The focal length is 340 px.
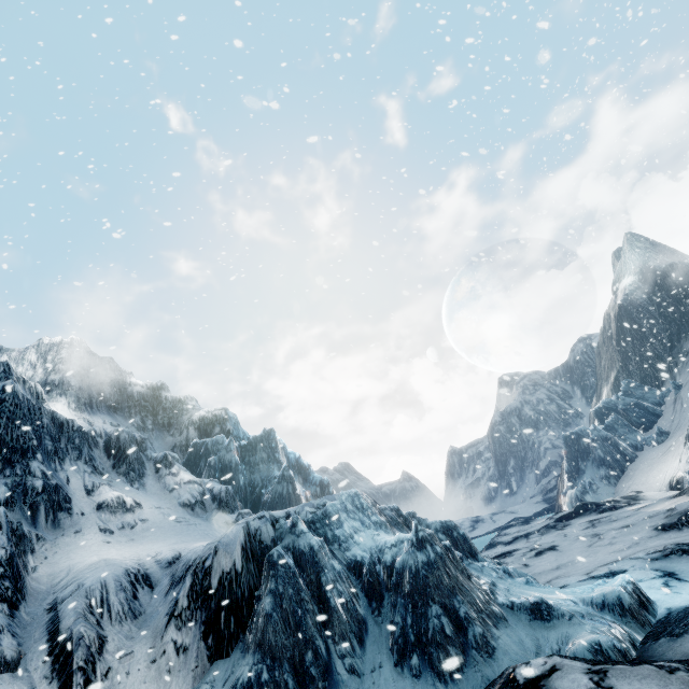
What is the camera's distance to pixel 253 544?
10.2m

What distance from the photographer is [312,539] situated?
10055 millimetres

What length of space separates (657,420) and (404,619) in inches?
1786

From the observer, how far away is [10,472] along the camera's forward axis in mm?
15602

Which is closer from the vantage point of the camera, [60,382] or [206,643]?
[206,643]

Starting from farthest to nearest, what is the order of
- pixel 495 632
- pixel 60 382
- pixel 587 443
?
pixel 587 443
pixel 60 382
pixel 495 632

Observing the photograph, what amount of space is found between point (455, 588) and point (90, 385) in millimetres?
35104

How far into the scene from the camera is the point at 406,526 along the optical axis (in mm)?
13219

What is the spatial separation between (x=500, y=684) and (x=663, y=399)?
49804 mm

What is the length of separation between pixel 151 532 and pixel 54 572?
4.93 meters

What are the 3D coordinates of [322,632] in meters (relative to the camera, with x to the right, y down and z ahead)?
(-0.52, 6.81, 8.15)

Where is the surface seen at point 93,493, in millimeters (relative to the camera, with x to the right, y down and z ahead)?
(-13260, 7865, 18172)

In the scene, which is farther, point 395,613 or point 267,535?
point 267,535

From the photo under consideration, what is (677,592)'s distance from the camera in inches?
354

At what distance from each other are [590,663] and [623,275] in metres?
70.6

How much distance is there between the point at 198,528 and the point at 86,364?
2383 cm

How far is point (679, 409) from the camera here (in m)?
36.4

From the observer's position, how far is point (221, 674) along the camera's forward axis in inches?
305

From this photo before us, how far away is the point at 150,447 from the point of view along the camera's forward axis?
27016 mm

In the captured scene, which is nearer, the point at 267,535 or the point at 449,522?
the point at 267,535

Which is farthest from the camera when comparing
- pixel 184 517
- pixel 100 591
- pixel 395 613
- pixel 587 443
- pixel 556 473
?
pixel 556 473

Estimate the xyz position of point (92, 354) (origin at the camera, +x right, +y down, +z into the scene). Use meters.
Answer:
(-25.67, 1.04, 35.03)

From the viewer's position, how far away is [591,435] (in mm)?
38656
